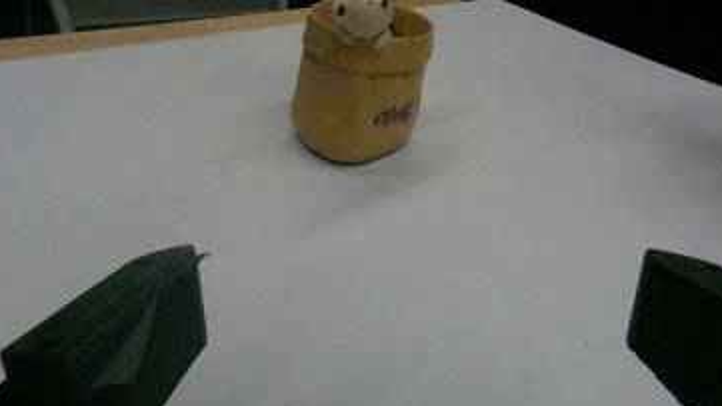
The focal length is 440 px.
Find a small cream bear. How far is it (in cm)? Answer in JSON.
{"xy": [361, 19], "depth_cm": 21.1}
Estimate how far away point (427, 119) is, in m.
0.337
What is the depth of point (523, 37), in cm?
51.9
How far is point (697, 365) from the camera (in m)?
0.075
